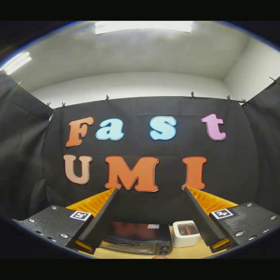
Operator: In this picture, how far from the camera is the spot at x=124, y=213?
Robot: around 0.611 meters
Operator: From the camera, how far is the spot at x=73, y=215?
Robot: around 0.070 meters
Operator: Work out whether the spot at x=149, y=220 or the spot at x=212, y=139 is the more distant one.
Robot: the spot at x=212, y=139
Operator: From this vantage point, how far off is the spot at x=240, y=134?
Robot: around 0.662 meters
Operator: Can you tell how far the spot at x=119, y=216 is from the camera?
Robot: around 0.611 meters
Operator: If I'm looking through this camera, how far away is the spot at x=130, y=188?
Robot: around 0.648 meters
